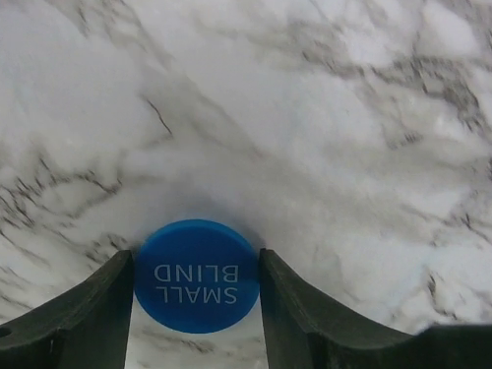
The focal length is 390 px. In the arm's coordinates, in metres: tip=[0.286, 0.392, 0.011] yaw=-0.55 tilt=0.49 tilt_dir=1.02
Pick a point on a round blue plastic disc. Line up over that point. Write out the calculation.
Round blue plastic disc: at (197, 285)
Going straight down, the gripper lands at: (198, 259)
Offset right in the picture ~ -0.001 m
Offset up in the picture ~ -0.008 m
Picture right, in the arm's axes = (cos(yaw), sin(yaw)) = (cos(-0.55), sin(-0.55)) = (0.853, -0.523)
Picture up, in the arm's axes = (-sin(yaw), cos(yaw)) = (0.523, 0.853)
Move = offset right * picture right + offset up * picture up = -0.001 * (0.853, -0.523) + (-0.008) * (0.523, 0.853) = (-0.005, -0.006) m
Target = tip + move = (0.286, 0.392) + (-0.005, -0.006) = (0.281, 0.386) m
Length of the move = sqrt((-0.005)**2 + (-0.006)**2) = 0.008 m
Lined up already (within 0.02 m)? 0.008 < 0.02, so yes
